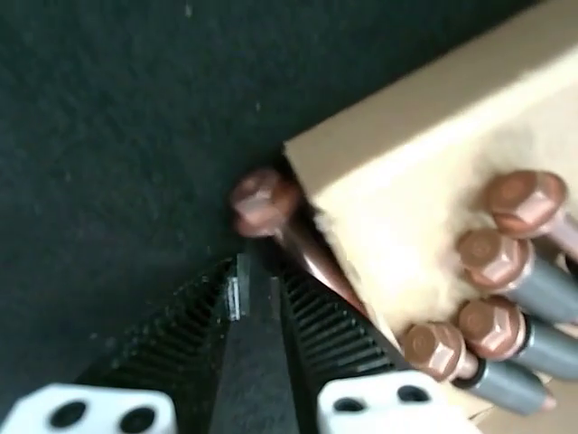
Which object, the point at column 200, row 18 or the point at column 90, row 274, has more distance to the camera?
1: the point at column 90, row 274
2: the point at column 200, row 18
=> 1
depth from camera for the loose bolt near column 262, row 199
1: 82 mm
2: 237 mm
3: 117 mm
4: 166 mm
=> 3
From the camera, how far is the point at column 291, row 67?
1: 112 mm
2: 163 mm
=> 1
What's the depth to the point at column 303, row 344?
1: 94 mm
2: 62 mm
=> 1
Pick the nearer of the point at column 76, row 193 and the point at column 372, row 344.
1: the point at column 372, row 344
2: the point at column 76, row 193
=> 1
The point at column 303, row 344 is how far from the loose bolt near column 262, row 199?
1: 42 mm
2: 23 mm
=> 1
